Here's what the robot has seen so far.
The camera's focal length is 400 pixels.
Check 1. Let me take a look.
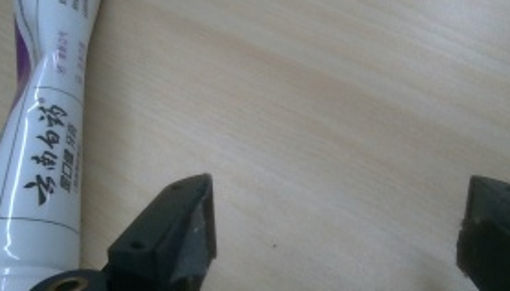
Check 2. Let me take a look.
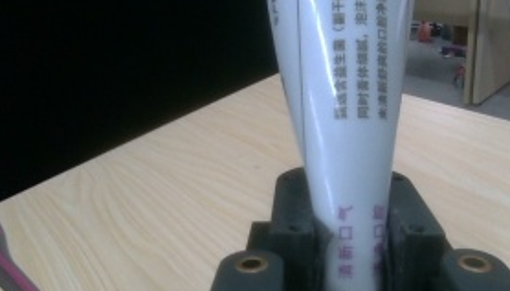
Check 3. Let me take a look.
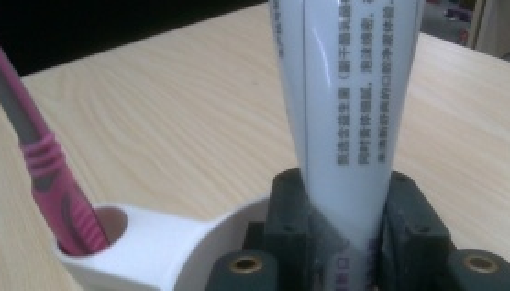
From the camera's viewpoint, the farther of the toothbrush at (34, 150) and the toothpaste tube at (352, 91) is the toothbrush.
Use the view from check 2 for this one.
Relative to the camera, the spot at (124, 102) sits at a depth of 63 cm.
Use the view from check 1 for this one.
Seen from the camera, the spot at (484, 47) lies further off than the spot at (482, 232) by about 8 cm.
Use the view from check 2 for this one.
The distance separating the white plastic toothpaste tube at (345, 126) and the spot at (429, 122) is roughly 36 cm.
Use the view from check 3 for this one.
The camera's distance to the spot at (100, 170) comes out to 30 cm.
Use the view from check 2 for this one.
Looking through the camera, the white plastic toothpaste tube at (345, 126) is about 7 cm away.
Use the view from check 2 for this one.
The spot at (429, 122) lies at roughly 39 cm from the camera.
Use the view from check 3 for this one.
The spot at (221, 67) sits 42 cm from the camera.
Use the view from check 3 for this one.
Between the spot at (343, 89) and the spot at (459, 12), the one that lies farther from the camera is the spot at (459, 12).
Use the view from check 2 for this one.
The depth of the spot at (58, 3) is 56 cm.
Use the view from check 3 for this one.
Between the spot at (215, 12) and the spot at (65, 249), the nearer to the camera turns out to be the spot at (65, 249).
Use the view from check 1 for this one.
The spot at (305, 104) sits 15 cm from the camera.
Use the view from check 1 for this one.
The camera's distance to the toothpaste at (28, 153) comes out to 12 cm.
